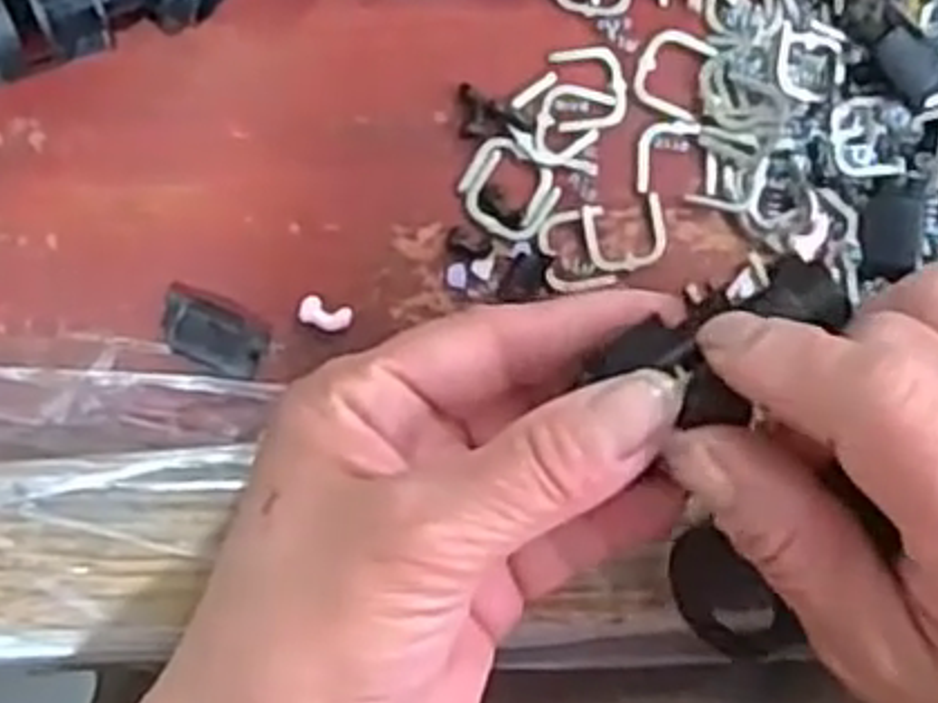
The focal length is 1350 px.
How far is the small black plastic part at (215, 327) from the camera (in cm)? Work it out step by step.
Edge pixels: (161, 317), (268, 355)
Actual span ≈ 2.6 cm
Span in the image = √((268 − 161)² + (355 − 317)²) = 114 px
Distance = focal length × actual span / span in the image = 1350 × 2.6 / 114 = 30.8 cm
